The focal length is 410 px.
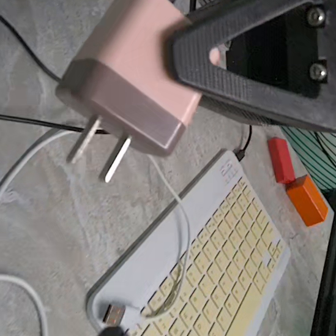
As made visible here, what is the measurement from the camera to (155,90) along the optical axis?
146 millimetres

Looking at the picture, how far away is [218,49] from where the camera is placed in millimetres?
163

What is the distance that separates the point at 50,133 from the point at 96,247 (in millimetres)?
91

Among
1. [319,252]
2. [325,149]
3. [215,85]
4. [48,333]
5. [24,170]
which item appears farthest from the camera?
[325,149]

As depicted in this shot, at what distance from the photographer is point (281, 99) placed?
0.161 metres

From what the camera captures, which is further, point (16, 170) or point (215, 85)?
point (16, 170)

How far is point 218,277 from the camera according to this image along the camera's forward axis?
416mm

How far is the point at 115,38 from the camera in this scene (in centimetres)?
14.0

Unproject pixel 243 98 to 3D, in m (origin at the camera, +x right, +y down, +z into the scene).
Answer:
(0.030, -0.025, 0.156)

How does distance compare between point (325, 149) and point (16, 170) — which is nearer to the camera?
point (16, 170)

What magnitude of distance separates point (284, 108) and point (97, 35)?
0.251ft

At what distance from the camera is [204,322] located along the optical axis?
389 mm

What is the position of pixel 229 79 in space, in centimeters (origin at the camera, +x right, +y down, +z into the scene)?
(2.4, -3.1, 15.3)

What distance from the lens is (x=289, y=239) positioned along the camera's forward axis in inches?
20.78

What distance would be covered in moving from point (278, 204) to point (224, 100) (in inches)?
15.85

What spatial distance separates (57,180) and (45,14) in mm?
144

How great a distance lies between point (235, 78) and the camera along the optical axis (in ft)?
0.505
